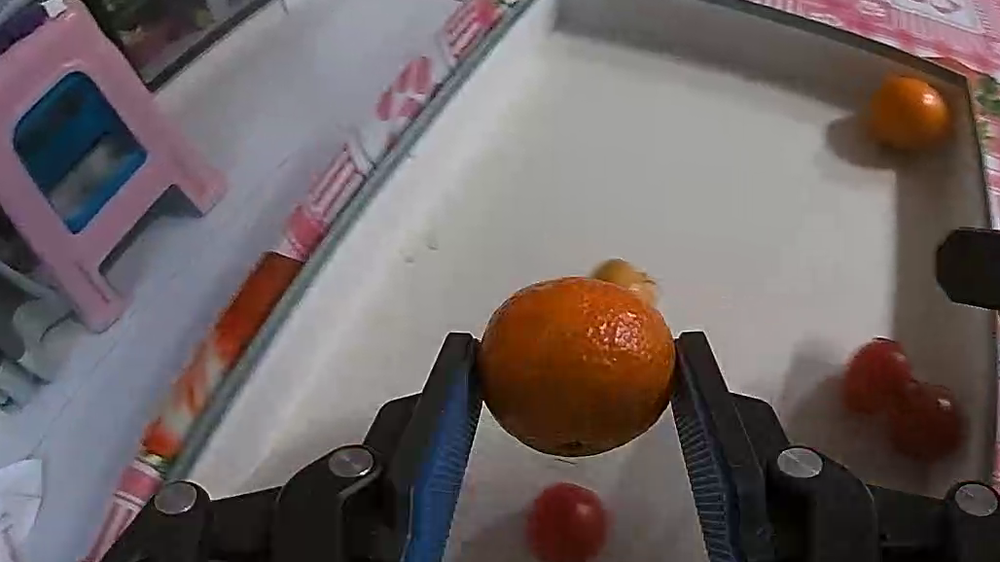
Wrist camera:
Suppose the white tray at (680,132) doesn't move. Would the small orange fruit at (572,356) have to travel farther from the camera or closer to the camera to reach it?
farther

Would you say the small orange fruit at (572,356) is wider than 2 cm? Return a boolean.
true

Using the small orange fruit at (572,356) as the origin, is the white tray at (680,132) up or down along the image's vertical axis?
up

